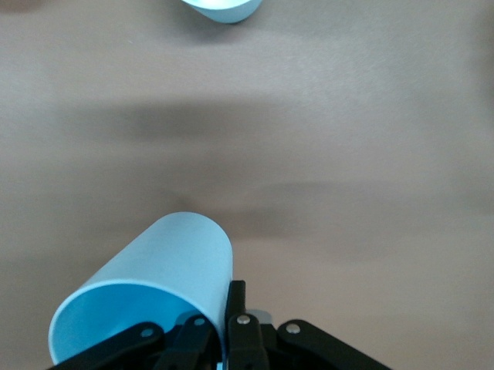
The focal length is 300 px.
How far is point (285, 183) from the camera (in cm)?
26.0
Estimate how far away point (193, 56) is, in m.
0.229
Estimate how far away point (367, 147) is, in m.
0.249
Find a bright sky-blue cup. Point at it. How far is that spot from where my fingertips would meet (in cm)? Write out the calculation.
Where the fingertips would meet: pixel (229, 294), depth: about 16.4 cm
Bright sky-blue cup: pixel (174, 271), depth: about 12.1 cm
Forward = object depth - fingertip depth = 12.1 - 16.4 = -4.3 cm
Right of the fingertips: about -2.0 cm
Down from the fingertips: about -2.5 cm
Distance = sqrt(forward^2 + right^2 + down^2) = sqrt((-4.3)^2 + (-2.0)^2 + (-2.5)^2) = 5.4 cm
